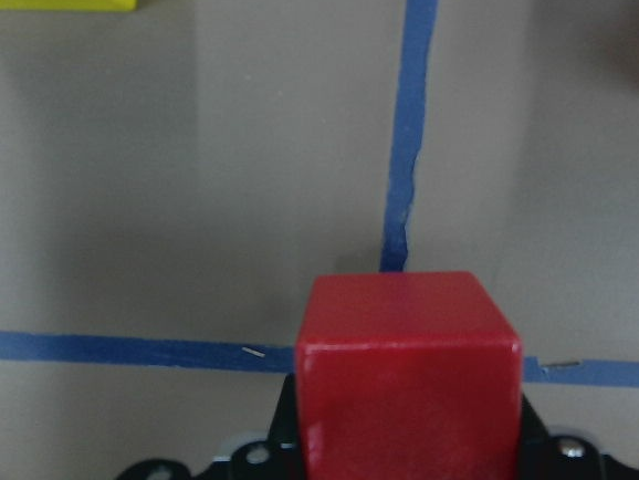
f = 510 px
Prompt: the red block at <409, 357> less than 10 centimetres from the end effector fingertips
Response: yes

